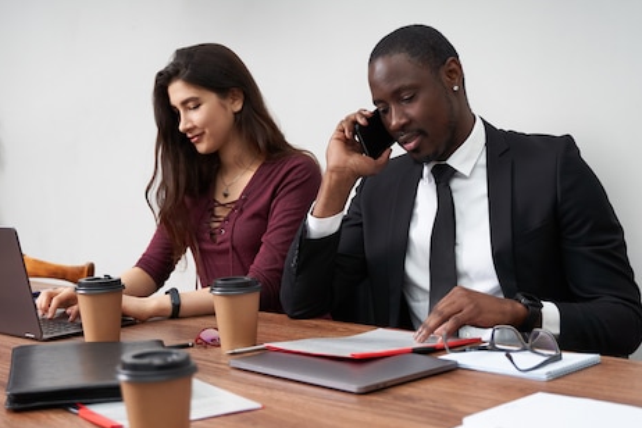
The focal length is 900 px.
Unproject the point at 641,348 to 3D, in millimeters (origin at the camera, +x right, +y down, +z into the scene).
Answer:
(892, 374, 2528)

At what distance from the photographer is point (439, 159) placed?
210 centimetres

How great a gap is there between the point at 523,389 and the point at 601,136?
4.76 ft

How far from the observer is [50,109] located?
466cm

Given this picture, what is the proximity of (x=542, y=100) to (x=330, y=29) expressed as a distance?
946mm

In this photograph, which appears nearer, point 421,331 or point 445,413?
point 445,413

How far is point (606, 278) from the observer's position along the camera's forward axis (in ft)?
6.30

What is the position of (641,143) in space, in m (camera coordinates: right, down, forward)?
(0.86, -0.19, 2.45)

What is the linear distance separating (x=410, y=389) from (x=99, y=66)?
342cm

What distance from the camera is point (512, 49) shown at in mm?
2725

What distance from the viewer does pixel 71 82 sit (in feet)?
14.8

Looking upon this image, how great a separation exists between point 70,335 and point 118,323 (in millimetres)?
182

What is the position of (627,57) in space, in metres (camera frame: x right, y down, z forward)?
(0.83, -0.42, 2.46)

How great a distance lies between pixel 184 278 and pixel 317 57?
122 centimetres

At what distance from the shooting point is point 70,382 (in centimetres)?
124

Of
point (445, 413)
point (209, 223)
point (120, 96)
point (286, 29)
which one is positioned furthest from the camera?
point (120, 96)

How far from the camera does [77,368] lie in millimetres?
1336

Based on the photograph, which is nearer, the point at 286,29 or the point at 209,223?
the point at 209,223

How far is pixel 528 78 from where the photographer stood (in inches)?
106

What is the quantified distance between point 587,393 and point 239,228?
140cm

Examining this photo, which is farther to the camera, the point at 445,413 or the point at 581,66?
the point at 581,66

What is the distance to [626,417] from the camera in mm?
1065

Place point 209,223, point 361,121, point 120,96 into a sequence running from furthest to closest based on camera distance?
point 120,96, point 209,223, point 361,121
